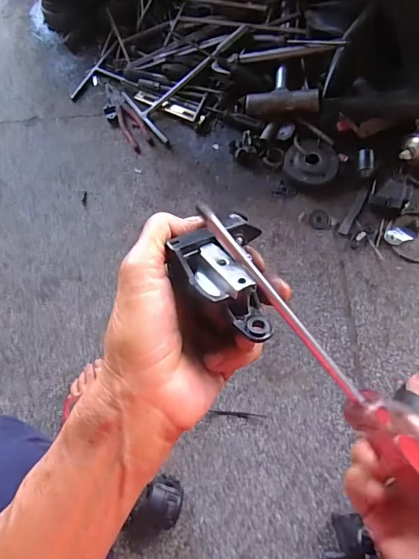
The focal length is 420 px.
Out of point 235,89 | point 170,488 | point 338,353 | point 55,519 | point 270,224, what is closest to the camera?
point 55,519

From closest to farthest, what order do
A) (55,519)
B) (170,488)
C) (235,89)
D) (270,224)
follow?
(55,519) → (170,488) → (270,224) → (235,89)

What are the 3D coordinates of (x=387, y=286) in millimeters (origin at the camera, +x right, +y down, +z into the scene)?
(313, 10, 771)

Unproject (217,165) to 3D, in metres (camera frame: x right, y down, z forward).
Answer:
(0.015, -0.237, 0.867)

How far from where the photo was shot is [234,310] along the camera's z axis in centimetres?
21.8

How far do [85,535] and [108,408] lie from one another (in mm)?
62

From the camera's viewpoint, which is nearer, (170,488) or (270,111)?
(170,488)

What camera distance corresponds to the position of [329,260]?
0.786 m

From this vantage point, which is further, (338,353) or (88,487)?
(338,353)

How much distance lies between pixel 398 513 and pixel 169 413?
16.6 centimetres

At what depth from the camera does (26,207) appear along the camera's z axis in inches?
33.43

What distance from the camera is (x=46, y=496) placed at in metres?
0.202

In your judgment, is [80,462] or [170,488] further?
[170,488]

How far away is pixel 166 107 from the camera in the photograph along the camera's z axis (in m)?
0.903

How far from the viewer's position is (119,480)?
20.7 cm

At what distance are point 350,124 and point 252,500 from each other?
0.722 m

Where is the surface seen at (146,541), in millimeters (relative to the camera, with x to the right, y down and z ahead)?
(-93, 377, 630)

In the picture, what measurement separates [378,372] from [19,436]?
59.2cm

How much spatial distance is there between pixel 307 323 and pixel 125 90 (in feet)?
2.121

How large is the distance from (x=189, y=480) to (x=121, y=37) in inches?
37.15

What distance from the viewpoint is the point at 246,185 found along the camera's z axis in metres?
0.847

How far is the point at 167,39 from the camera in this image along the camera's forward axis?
908 millimetres

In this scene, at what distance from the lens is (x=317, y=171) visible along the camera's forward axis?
2.723 ft
